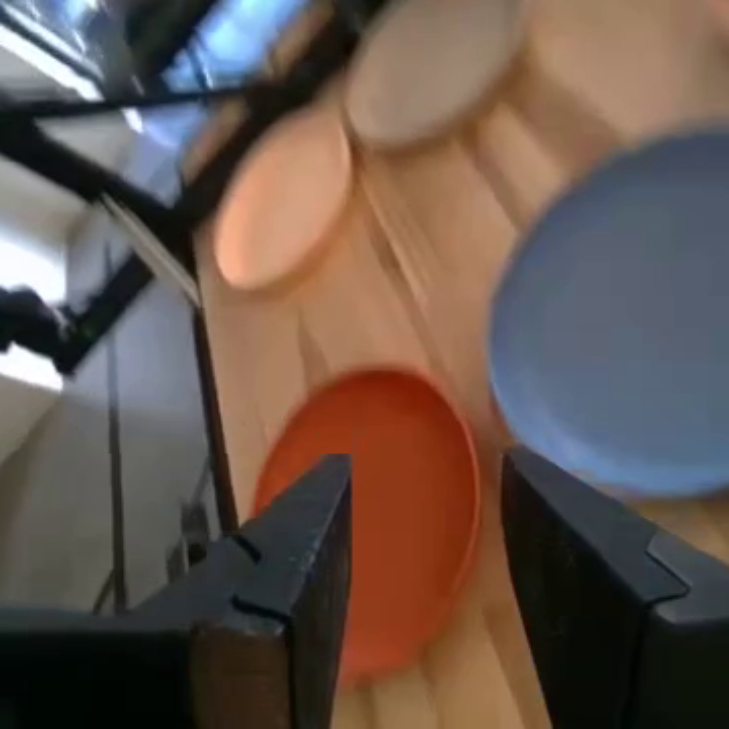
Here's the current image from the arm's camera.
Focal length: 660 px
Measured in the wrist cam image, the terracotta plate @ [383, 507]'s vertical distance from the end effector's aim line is 0.18 metres down.
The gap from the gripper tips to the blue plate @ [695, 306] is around 0.29 metres.
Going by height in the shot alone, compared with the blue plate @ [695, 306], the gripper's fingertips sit lower.
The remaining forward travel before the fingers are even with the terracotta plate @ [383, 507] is 0.28 metres.
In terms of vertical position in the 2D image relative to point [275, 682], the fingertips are further up.
